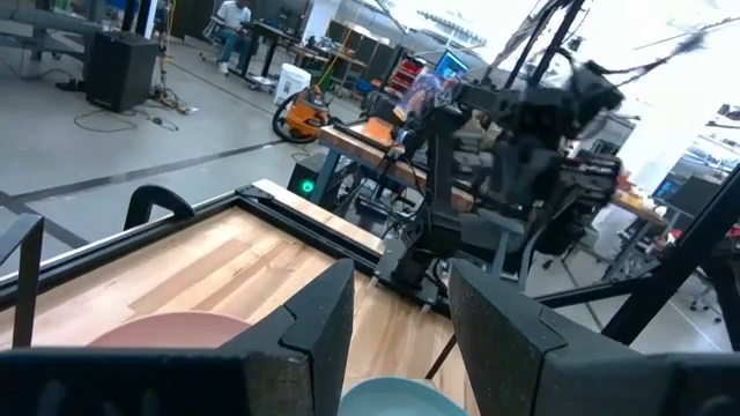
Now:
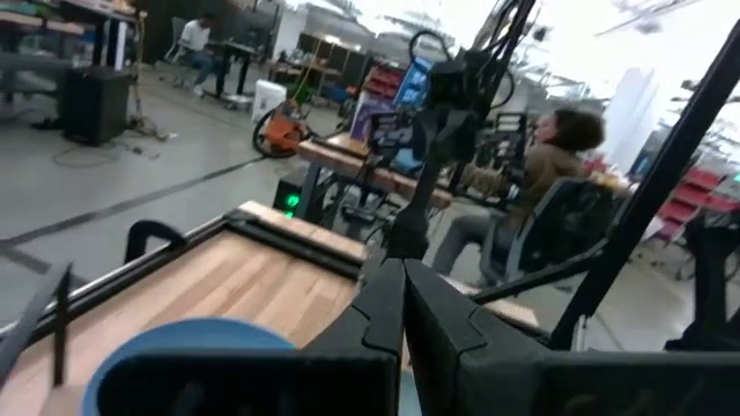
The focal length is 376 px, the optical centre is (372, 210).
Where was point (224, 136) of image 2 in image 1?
[245, 116]
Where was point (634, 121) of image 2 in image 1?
[663, 144]
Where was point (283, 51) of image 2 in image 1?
[312, 37]
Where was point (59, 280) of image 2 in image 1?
[25, 234]
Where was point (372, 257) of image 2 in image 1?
[390, 252]
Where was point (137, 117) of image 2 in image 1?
[160, 88]
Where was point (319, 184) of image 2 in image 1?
[337, 172]
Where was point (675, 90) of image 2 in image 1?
[711, 115]
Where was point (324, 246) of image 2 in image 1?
[340, 235]
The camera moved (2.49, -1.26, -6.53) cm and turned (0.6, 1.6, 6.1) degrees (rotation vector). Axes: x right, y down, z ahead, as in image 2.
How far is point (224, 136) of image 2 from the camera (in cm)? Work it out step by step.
Match in image 1: (245, 116)
Lens distortion: small
With the camera's turn undone = (245, 116) rotated by (-0.6, -1.6, -6.1) degrees = (224, 134)
Shift in y = 134 - 136 = -2 px, too small to triangulate
Depth ~ 459.1 cm
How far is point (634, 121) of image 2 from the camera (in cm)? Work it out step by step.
Match in image 1: (663, 144)
Lens distortion: small
With the camera's turn undone = (663, 144) rotated by (-0.6, -1.6, -6.1) degrees = (638, 120)
Shift in x = 638 - 634 = 4 px, too small to triangulate
Depth ~ 436.4 cm
